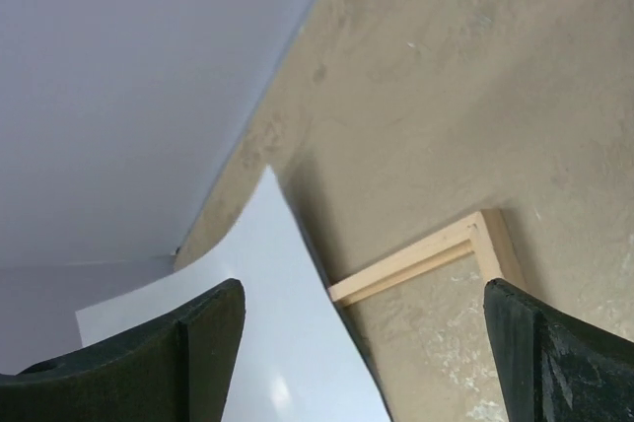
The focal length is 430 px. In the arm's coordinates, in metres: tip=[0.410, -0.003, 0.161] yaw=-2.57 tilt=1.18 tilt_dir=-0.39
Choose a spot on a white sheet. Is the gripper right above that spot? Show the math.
White sheet: at (304, 418)
Going straight down, the gripper lands at: (582, 264)
Offset right in the image ≈ -0.317 m
Offset up in the image ≈ -0.199 m
Image right, in the arm's axes = (cos(yaw), sin(yaw)) = (cos(-2.57), sin(-2.57)) = (-0.841, -0.541)
Image up, in the arm's axes = (-sin(yaw), cos(yaw)) = (0.541, -0.841)
Move = offset right · image right + offset up · image up = -0.317 · (-0.841, -0.541) + (-0.199) · (0.541, -0.841) = (0.159, 0.339) m
Goal = tip + move = (0.410, -0.003) + (0.159, 0.339) = (0.569, 0.336) m
Distance to move = √(0.159² + 0.339²) = 0.374 m
Lined up (within 0.02 m)? 0.374 ≥ 0.02, so no
